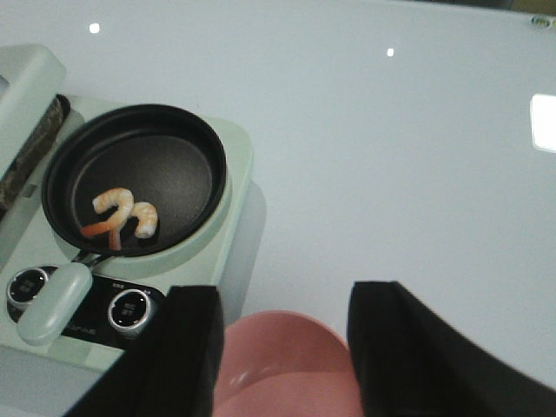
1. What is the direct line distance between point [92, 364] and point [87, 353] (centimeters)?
1.0
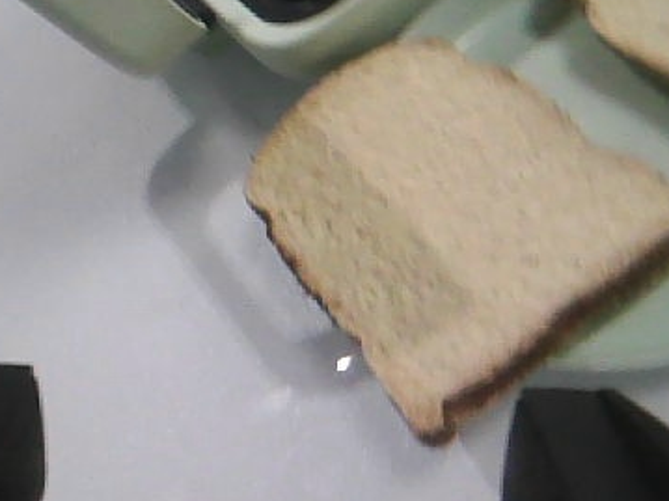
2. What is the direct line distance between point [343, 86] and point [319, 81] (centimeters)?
2.1
